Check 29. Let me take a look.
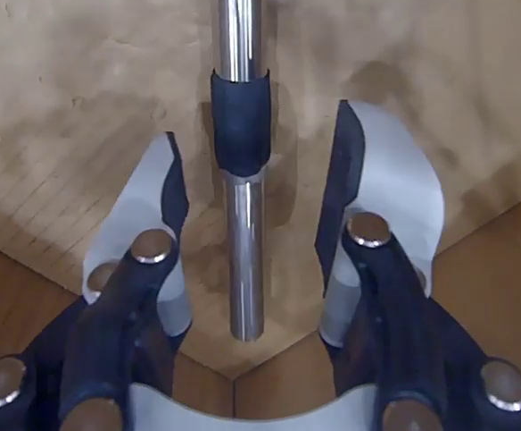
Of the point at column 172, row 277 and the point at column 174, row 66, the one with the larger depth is the point at column 174, row 66.
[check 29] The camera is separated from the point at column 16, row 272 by 0.202 m.
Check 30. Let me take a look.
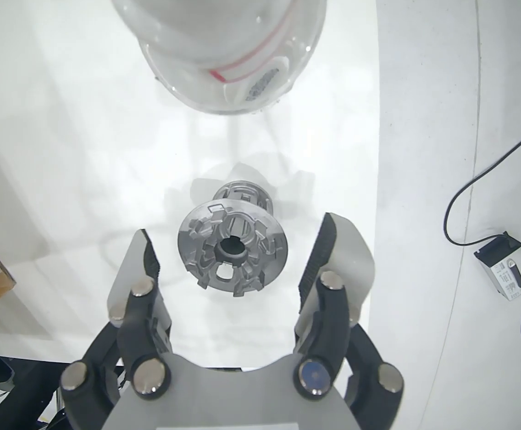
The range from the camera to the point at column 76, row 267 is 0.203 m.
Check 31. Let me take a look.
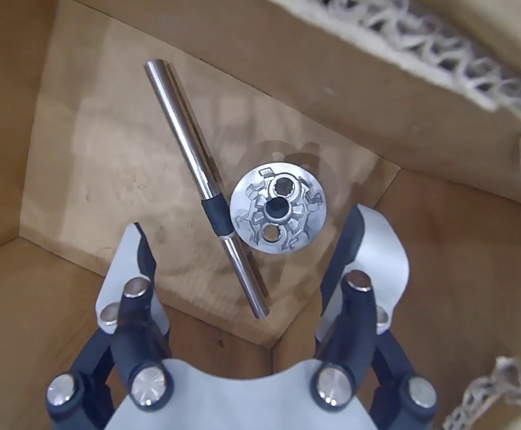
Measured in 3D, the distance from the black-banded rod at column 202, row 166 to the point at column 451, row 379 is 0.184 m.
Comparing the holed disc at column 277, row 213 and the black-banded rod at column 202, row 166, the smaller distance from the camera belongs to the holed disc.
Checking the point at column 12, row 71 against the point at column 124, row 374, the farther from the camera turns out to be the point at column 12, row 71.
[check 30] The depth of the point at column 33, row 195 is 0.170 m.
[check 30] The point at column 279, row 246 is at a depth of 0.115 m.
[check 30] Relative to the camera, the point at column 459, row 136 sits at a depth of 0.688 m.
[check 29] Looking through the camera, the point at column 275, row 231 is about 0.201 m away.
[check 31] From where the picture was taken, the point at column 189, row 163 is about 0.187 m away.
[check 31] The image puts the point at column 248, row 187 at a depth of 0.151 m.
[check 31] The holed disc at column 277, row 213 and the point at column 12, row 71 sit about 0.213 m from each other.
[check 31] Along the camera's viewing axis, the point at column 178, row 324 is 0.242 m out.
